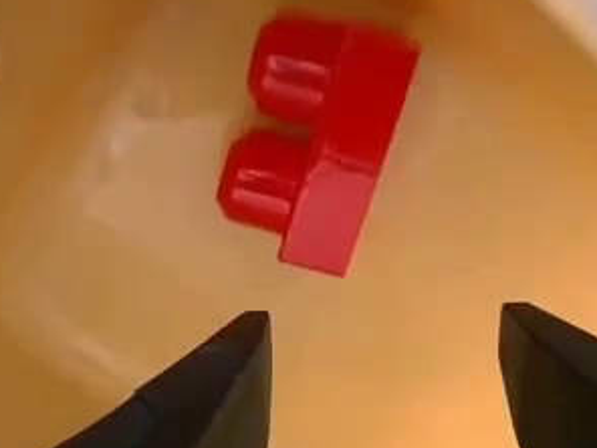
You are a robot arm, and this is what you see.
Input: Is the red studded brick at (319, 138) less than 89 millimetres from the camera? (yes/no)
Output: no
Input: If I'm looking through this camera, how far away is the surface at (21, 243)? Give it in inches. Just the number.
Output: 7.9
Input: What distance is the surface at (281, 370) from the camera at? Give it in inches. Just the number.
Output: 9.1
